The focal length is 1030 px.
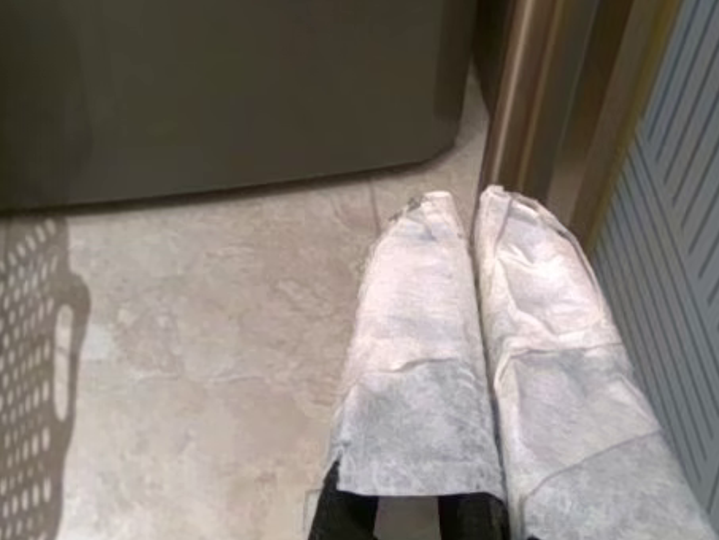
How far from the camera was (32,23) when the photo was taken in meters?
0.743

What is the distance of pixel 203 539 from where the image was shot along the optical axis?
2.479 feet

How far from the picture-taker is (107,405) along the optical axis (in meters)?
0.818

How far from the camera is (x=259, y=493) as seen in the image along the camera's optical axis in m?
0.778

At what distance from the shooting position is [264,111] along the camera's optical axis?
0.849m

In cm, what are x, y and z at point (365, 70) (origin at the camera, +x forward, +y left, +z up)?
(83.1, -0.6, 16.3)

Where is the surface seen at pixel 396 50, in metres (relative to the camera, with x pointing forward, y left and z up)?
(0.821, -0.030, 0.178)

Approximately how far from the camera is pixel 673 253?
380mm

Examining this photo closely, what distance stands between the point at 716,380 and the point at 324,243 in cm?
58.8

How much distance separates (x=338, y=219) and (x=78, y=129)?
0.241m

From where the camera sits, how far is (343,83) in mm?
840

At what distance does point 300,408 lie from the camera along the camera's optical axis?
0.822m

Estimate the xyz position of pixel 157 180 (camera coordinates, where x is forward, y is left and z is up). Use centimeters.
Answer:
(89.6, 17.5, 7.9)

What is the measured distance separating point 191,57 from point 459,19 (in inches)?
8.49

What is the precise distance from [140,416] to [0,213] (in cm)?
24.4

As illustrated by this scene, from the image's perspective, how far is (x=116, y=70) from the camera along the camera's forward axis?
790 mm
